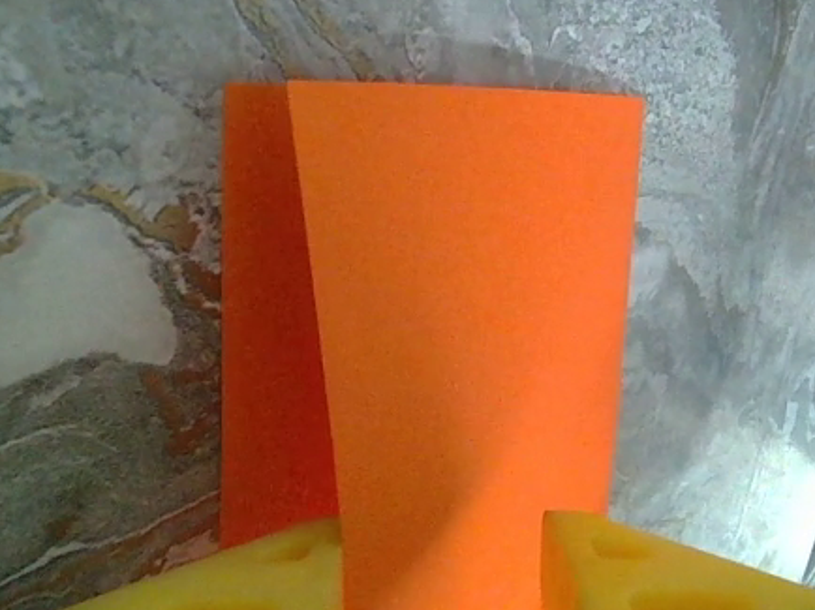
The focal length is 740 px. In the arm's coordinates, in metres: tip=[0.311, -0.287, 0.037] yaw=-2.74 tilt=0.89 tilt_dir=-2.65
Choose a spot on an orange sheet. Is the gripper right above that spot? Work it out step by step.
Orange sheet: pixel (468, 213)
Where the gripper would land: (395, 522)
Offset right in the picture ≈ 0.020 m
Offset up in the picture ≈ 0.038 m
Picture right, in the arm's axes = (cos(yaw), sin(yaw)) = (cos(-2.74), sin(-2.74)) = (-0.920, -0.391)
Picture up, in the arm's axes = (-sin(yaw), cos(yaw)) = (0.391, -0.920)
Move = offset right * picture right + offset up * picture up = 0.020 * (-0.920, -0.391) + 0.038 * (0.391, -0.920) = (-0.004, -0.043) m
New position = tip + move = (0.311, -0.287) + (-0.004, -0.043) = (0.307, -0.330) m
Length of the move = sqrt((-0.004)^2 + (-0.043)^2) = 0.043 m
Lined up (within 0.02 m)? 0.043 >= 0.02, so no
